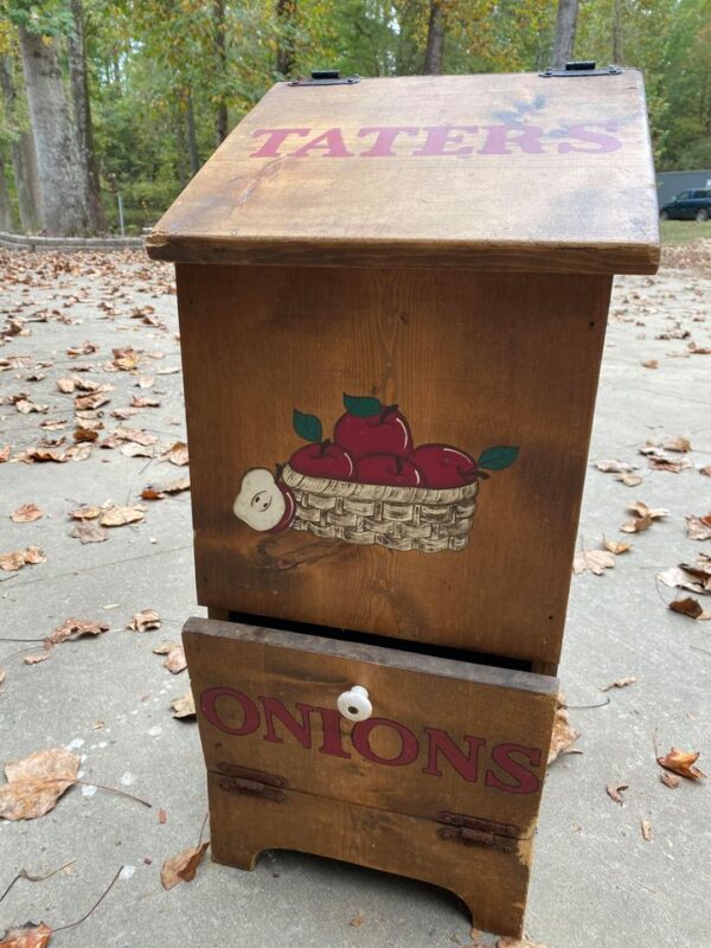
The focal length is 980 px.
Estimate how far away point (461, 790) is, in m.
0.983
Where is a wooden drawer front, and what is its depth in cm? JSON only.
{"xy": [383, 754], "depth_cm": 99.5}
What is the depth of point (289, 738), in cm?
101.9
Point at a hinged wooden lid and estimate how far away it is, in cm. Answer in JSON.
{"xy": [431, 179], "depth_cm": 87.0}
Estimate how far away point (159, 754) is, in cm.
125.3
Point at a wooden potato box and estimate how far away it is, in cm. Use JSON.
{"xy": [397, 453], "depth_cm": 89.4}
